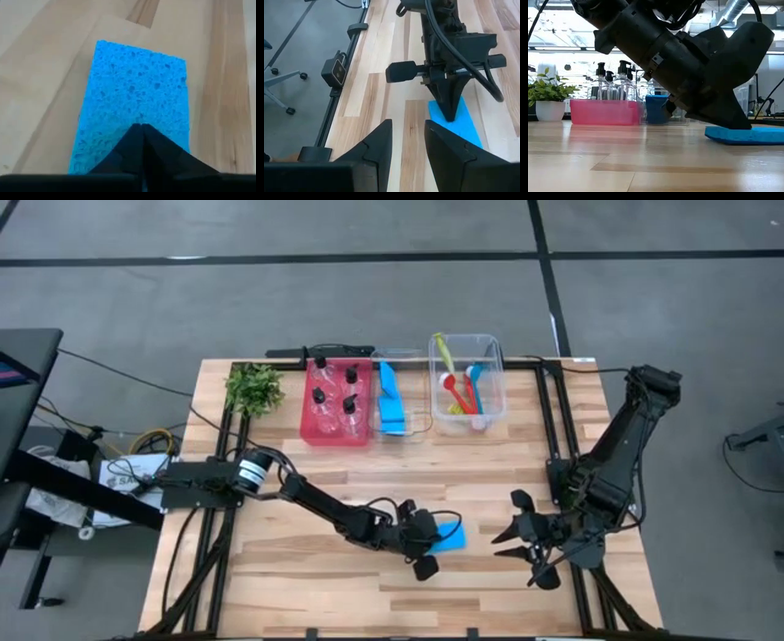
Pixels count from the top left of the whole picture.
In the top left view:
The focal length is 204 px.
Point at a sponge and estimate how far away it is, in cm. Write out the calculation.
Position in the image: (135, 92)
Edges: (82, 106), (189, 127)
Span in pixels = √((189 - 82)² + (127 - 106)²) = 109 px
Physical span ≈ 6.3 cm
Distance from the camera = focal length × physical span / span in pixels = 204 × 6.3 / 109 = 11.8 cm
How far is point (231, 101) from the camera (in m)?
0.15
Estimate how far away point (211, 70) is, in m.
0.16
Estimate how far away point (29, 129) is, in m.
0.11
